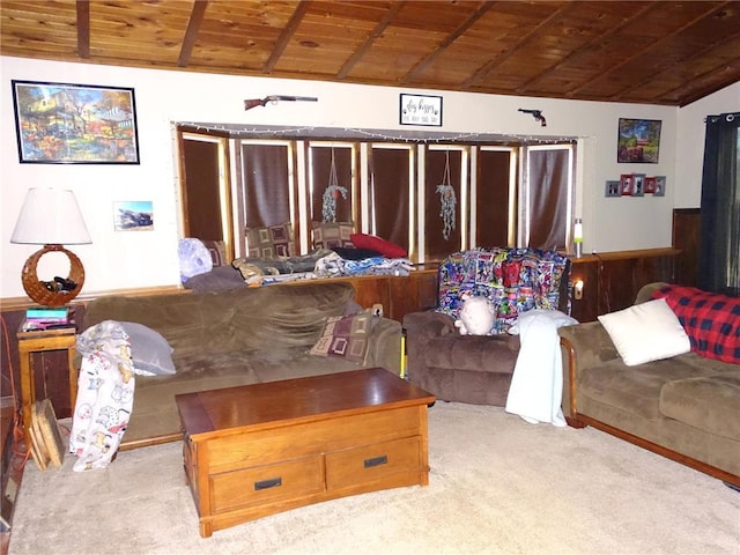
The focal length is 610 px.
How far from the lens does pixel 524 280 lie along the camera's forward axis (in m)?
4.66

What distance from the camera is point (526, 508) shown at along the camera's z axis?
2840 millimetres

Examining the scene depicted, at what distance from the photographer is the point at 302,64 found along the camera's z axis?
4617mm

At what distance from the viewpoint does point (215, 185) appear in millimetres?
5195

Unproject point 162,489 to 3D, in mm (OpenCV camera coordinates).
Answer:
(-1053, 1076, 3119)

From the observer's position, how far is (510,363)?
4.06 m

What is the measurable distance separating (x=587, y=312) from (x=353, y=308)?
9.10ft

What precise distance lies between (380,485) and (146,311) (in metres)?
1.98

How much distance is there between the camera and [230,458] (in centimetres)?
270

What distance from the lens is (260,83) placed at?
4.70 meters

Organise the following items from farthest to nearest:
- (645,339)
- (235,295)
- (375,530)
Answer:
(235,295), (645,339), (375,530)

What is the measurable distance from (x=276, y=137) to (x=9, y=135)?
2141 millimetres

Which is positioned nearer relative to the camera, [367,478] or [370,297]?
[367,478]

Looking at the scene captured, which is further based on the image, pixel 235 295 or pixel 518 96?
pixel 518 96

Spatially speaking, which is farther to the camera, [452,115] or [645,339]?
[452,115]

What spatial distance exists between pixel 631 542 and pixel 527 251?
8.60 ft

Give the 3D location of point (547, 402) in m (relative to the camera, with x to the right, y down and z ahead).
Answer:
(1.11, 0.78, 3.85)

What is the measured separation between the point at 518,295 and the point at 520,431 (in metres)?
1.20

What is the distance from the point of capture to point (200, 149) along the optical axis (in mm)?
5000

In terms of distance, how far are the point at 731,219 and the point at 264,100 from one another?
4667 mm

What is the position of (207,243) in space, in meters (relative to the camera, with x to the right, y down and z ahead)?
(-1.33, -0.28, 5.02)

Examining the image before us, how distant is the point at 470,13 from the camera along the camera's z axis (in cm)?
423

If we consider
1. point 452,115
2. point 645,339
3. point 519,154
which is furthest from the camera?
point 519,154
